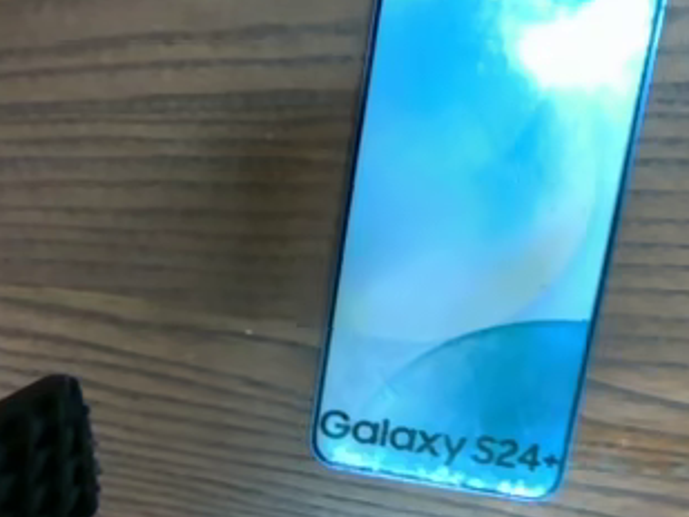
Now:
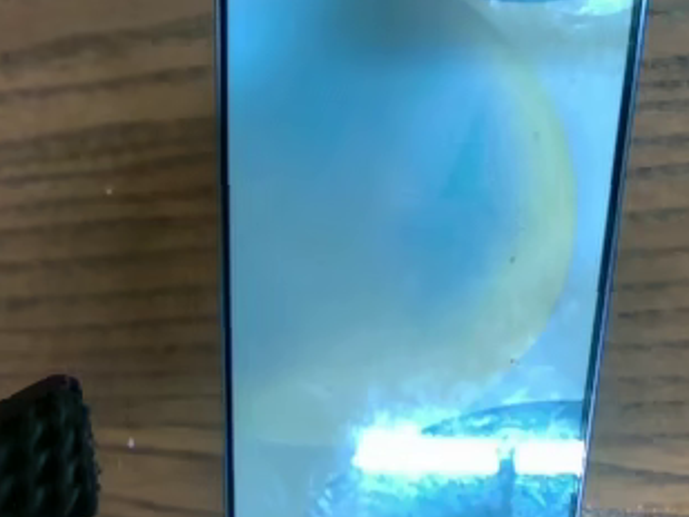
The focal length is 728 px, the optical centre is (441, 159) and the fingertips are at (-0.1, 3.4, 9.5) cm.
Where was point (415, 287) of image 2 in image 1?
[484, 226]
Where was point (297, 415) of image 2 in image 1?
[383, 314]
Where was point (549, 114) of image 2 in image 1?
[585, 113]
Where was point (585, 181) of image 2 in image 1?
[605, 165]
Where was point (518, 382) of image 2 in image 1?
[546, 303]
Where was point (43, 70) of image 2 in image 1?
[239, 47]
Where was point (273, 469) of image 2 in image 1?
[359, 355]
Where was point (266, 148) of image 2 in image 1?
[393, 114]
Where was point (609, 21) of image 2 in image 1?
[631, 55]
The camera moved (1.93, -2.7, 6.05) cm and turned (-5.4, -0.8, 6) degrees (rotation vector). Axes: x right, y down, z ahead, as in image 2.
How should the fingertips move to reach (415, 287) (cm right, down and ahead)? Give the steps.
Same point in image 1: (484, 226)
Lens distortion: small
With the camera's turn undone = (484, 226) rotated by (5.4, 0.8, -6) degrees = (497, 152)
Shift in y = 152 - 287 = -135 px
Pixels from centre = 152 - 159 = -7 px
Depth = (focal length * move down - pixels from centre * move ahead) / shift = (728 * (-2.7) - (-7) * 6.05) / (-135) = (-1965.6 - (-42.35)) / (-135) = -1923.25 / (-135) = 14.2 cm
Right of the camera = (x - centre x) * depth / focal length = (415 - 441) * 14.2 / 728 = -0.5 cm
Down from the camera = (y - centre y) * depth / focal length = (287 - 159) * 14.2 / 728 = 2.5 cm
Offset = (right, down, depth) - fingertips = (-0.5, 2.5, 14.2) - (-0.1, 3.4, 9.5) = (-0.4, -0.9, 4.7) cm
Between the fingers? no
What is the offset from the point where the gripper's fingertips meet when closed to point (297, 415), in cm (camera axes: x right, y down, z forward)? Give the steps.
Same point in image 1: (383, 314)
Lens distortion: small
With the camera's turn undone = (383, 314) rotated by (5.4, 0.8, -6) degrees = (407, 248)
Shift in y = 248 - 415 = -167 px
Pixels from centre = 248 - 159 = 89 px
Depth = (focal length * move down - pixels from centre * move ahead) / shift = (728 * (-2.7) - 89 * 6.05) / (-167) = (-1965.6 - 538.45) / (-167) = -2504.05 / (-167) = 15.0 cm
Right of the camera = (x - centre x) * depth / focal length = (297 - 441) * 15.0 / 728 = -3.0 cm
Down from the camera = (y - centre y) * depth / focal length = (415 - 159) * 15.0 / 728 = 5.3 cm
Offset = (right, down, depth) - fingertips = (-3.0, 5.3, 15.0) - (-0.1, 3.4, 9.5) = (-2.9, 1.9, 5.5) cm
Between the fingers? no
